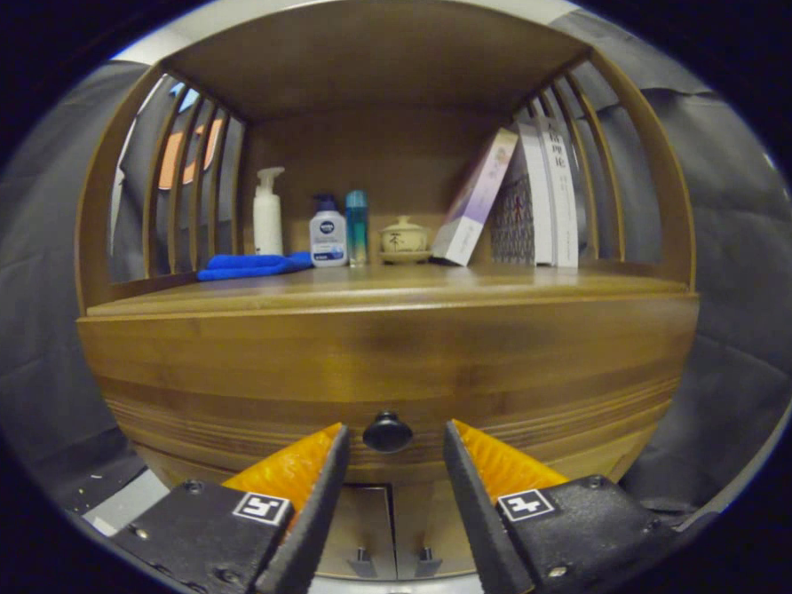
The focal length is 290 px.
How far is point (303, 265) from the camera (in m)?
0.423
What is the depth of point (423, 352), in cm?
15.7
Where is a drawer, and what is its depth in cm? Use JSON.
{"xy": [384, 367], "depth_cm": 15.8}
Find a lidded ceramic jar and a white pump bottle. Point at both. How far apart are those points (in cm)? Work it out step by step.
Lidded ceramic jar: pixel (404, 239), depth ≈ 42.1 cm
White pump bottle: pixel (267, 212), depth ≈ 39.9 cm
Difference across the image ≈ 22.1 cm
Depth difference = 42.1 - 39.9 = 2.2 cm
Distance = √(difference across the image² + depth difference²) = √(22.1² + 2.2²) = 22.2 cm
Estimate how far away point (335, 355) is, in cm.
15.5
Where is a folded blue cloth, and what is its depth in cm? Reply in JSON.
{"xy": [251, 265], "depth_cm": 35.8}
